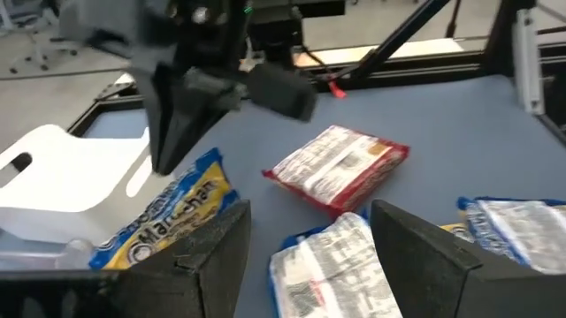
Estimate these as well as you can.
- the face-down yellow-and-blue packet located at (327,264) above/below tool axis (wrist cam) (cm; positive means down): 10.3
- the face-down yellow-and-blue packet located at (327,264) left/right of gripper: right
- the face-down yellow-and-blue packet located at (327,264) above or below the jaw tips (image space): below
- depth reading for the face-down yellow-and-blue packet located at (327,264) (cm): 23.2
